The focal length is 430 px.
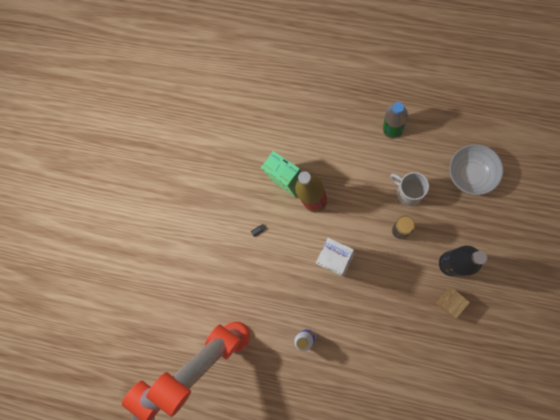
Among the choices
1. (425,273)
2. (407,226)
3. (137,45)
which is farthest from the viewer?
(137,45)

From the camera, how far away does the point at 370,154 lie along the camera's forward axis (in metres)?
1.34

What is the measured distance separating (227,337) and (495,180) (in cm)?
89.1

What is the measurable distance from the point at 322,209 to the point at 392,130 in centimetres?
32.0

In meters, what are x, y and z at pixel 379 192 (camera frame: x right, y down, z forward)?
(0.311, -0.056, 1.313)

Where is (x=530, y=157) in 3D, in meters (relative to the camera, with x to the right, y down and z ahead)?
(0.766, -0.160, 1.250)

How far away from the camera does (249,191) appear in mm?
1386

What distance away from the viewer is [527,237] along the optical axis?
3.982 ft

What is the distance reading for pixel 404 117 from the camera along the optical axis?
120.3 cm

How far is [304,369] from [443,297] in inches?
17.97

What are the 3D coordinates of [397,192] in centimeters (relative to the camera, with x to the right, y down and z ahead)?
(36.2, -5.5, 129.5)

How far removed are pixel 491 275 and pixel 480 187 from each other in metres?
0.27

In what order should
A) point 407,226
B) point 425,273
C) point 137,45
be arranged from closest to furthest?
point 407,226
point 425,273
point 137,45

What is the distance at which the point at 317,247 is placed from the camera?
1317mm

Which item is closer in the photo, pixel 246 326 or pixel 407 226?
pixel 407 226

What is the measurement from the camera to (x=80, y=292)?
142.5 centimetres

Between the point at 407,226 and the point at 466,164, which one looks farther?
the point at 466,164

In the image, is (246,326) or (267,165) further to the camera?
(246,326)

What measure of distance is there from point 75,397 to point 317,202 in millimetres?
955

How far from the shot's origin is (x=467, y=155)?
1.27 m

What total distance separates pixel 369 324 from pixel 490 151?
0.63m

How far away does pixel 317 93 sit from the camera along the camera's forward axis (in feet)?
4.61

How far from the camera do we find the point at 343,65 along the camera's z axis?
4.609ft
